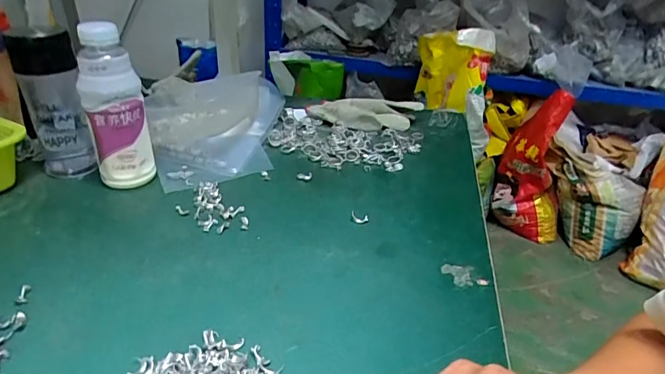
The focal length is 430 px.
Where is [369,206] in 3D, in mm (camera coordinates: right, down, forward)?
(46, 24, 534)

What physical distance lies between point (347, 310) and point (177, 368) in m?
0.15

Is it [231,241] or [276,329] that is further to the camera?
[231,241]

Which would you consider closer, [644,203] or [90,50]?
[90,50]

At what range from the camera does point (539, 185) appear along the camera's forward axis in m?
1.71

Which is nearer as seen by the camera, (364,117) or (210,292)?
(210,292)

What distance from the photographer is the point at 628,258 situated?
1.58 metres

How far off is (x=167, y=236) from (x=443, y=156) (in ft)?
1.40

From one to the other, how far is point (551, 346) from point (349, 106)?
104.0 cm

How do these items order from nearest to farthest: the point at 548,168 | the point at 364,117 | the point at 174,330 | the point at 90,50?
1. the point at 174,330
2. the point at 90,50
3. the point at 364,117
4. the point at 548,168

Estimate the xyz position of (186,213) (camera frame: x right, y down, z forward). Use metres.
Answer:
(-0.174, 0.031, 0.509)

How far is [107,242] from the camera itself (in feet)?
1.52

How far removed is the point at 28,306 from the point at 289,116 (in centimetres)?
48.1

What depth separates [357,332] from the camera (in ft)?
1.23

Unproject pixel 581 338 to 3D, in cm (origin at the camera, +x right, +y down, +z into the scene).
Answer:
(79.2, 48.1, 135.7)

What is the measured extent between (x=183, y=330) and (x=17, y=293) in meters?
0.16

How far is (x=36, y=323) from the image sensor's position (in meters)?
0.36

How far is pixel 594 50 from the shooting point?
5.471 ft

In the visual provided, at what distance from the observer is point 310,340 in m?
0.36

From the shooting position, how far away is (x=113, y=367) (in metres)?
0.33

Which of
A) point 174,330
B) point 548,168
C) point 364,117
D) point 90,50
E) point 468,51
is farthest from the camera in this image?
point 548,168

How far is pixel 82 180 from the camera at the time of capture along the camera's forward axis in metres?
0.56

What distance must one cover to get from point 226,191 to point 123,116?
5.82 inches
